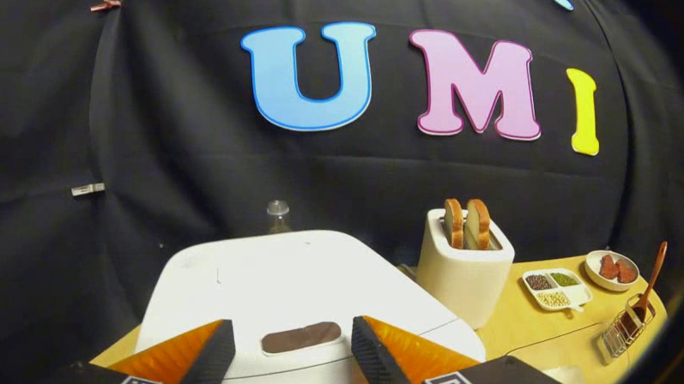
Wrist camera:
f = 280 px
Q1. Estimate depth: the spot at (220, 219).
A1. The spot at (220, 219) sits about 66.0 cm away.

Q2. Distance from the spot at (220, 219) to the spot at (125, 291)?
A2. Best guess: 47.6 cm.

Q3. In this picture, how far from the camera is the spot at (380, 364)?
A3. The camera is 9.5 cm from the spot at (380, 364).

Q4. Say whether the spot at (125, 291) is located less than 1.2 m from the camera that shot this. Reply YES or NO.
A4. YES

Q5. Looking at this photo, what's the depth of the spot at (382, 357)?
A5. Estimated at 9.9 cm.

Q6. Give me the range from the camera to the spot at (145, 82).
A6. 57.0 cm from the camera.

